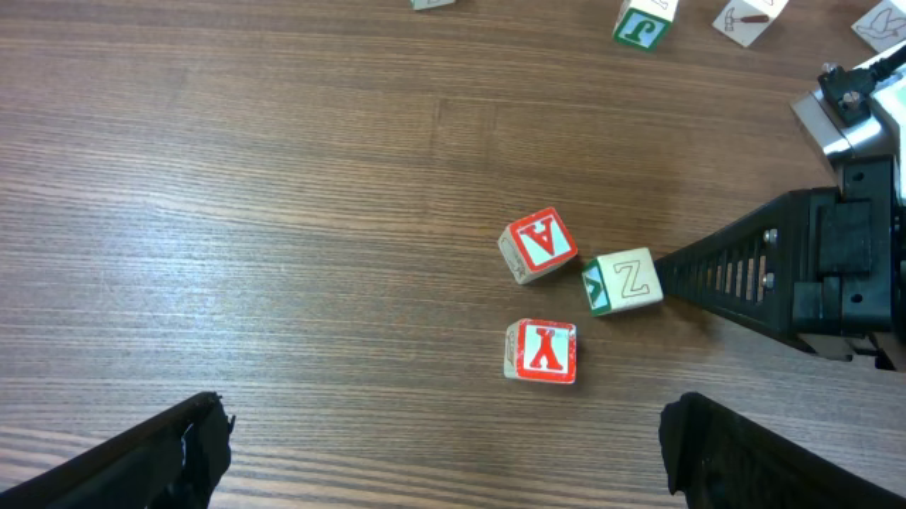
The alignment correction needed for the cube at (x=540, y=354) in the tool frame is 4 cm right and 7 cm down.
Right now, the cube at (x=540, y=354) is 14 cm from the gripper tips.
